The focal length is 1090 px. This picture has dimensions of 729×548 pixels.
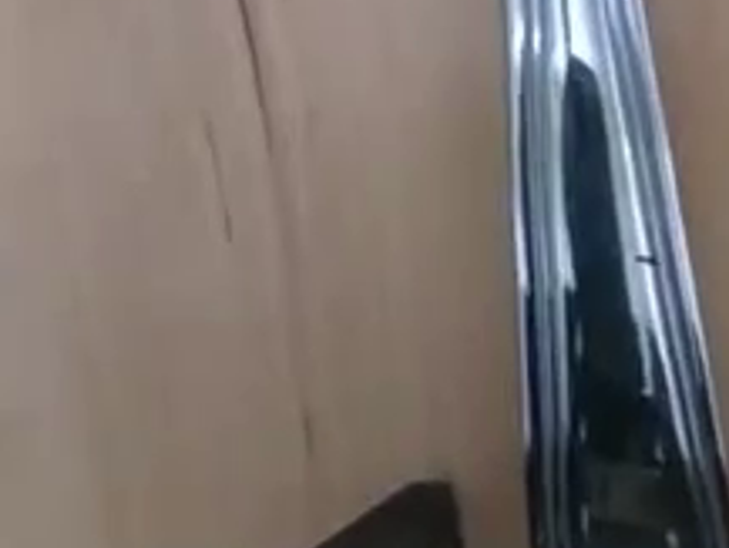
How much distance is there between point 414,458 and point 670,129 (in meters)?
0.04

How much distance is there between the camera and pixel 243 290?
9.7cm

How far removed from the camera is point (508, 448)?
0.306 feet

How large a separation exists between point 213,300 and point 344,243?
0.041 ft

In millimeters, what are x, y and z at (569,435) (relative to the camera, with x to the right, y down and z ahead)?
(18, 14, 92)

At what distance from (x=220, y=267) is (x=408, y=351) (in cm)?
1.8

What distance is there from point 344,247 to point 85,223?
0.073 feet

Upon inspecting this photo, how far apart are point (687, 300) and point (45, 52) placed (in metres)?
0.06

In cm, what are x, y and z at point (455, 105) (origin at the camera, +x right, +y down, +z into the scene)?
(0.8, -1.4, 9.2)

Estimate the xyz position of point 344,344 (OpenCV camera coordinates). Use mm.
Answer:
(-1, 6, 95)

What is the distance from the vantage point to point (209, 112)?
9.6 centimetres

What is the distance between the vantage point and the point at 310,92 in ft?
0.31

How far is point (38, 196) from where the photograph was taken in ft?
0.33

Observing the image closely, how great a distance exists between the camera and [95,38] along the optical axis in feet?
0.32

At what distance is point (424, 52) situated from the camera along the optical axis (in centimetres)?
9.2

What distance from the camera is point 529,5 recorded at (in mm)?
89

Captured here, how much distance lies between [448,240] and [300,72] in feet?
0.06

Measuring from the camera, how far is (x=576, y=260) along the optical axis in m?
0.09
